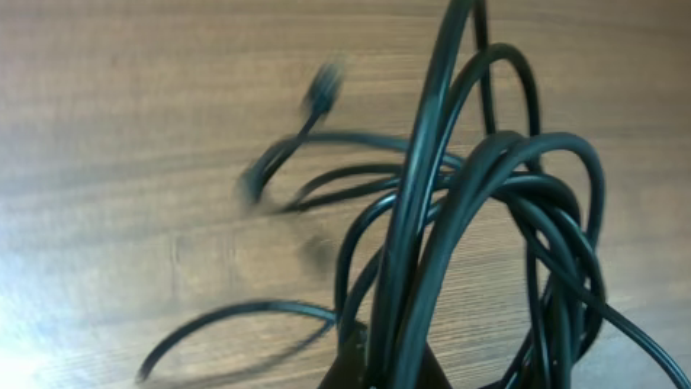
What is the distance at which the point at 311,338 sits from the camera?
1.036ft

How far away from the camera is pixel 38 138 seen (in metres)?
0.338

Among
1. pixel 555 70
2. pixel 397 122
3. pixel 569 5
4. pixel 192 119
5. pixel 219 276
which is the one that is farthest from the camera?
pixel 569 5

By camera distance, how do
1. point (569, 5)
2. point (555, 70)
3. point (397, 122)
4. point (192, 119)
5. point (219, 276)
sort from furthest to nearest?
point (569, 5)
point (555, 70)
point (397, 122)
point (192, 119)
point (219, 276)

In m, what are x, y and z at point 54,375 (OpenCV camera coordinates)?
(-0.168, 0.105, 0.290)

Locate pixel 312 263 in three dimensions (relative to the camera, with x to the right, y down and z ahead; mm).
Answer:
(-22, 48, 333)

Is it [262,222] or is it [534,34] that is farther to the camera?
[534,34]

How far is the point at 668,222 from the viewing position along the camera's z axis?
0.389 meters

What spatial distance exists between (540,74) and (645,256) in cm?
18.6

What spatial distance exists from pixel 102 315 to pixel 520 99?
1.187 feet

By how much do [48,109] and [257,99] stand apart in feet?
0.464

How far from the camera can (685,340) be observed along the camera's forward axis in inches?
13.90

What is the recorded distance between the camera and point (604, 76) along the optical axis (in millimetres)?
438

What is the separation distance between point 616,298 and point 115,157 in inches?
15.35

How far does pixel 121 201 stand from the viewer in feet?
1.084

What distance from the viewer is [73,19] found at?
37.3 centimetres

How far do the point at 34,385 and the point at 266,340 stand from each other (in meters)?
0.130

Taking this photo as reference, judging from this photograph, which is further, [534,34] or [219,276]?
[534,34]

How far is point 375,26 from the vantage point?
1.360ft

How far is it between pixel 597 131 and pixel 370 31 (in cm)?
22.6

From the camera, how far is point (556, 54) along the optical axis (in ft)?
1.435

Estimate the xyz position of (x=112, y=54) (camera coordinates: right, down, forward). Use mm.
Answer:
(-173, -105, 367)

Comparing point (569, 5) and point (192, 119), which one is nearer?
point (192, 119)
